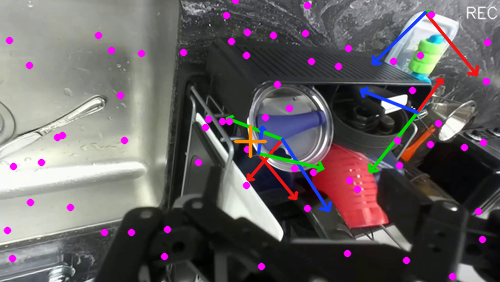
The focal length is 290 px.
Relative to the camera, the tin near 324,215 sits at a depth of 10 inches.
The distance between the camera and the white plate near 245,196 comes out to 10 inches.
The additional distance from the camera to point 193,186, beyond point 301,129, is 3 inches.
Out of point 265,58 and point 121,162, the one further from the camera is point 121,162.
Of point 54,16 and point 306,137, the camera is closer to point 306,137.
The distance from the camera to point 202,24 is 13 inches.
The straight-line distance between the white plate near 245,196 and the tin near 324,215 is 3 inches.
